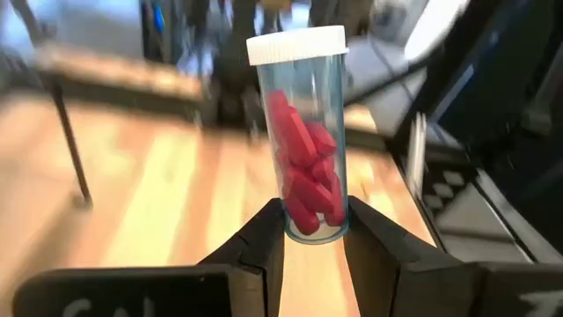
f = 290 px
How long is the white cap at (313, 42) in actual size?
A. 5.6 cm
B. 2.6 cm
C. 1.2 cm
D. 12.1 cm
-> B
